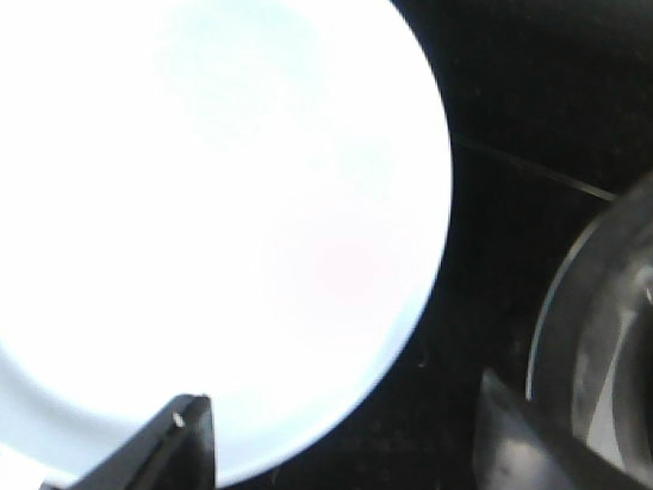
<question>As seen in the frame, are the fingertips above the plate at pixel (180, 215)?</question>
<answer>no</answer>
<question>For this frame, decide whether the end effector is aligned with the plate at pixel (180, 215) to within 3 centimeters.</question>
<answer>no</answer>
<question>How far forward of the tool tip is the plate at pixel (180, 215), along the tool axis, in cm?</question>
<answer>9.9</answer>
